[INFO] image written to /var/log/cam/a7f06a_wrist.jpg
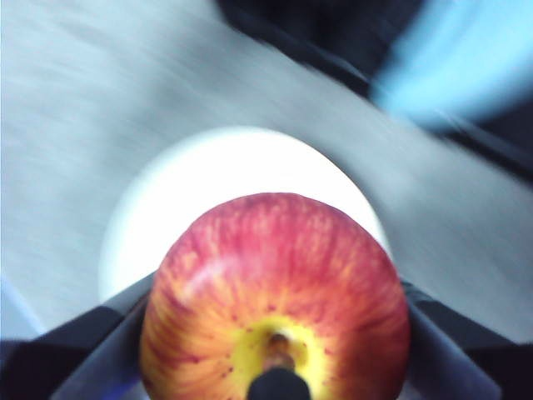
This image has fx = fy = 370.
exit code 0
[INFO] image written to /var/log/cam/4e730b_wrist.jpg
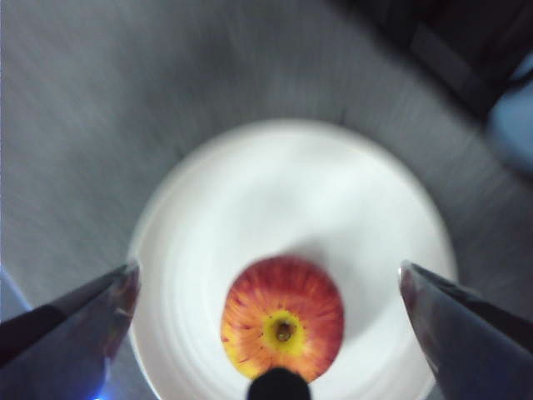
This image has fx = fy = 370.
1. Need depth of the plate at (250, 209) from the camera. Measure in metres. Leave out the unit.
0.251
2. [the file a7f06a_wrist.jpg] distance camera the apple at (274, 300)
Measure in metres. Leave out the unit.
0.079
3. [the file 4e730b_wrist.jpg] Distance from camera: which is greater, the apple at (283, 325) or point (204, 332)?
point (204, 332)
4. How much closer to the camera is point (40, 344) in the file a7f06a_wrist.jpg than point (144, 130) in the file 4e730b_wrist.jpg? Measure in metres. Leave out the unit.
0.213
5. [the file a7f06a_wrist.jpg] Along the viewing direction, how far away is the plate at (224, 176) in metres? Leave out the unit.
0.291
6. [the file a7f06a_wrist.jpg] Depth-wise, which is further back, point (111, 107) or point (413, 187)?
point (111, 107)
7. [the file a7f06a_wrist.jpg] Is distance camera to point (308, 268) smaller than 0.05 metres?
no
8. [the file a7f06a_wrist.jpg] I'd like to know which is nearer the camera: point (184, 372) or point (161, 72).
point (184, 372)
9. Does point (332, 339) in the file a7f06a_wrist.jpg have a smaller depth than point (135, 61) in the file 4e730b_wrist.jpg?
yes
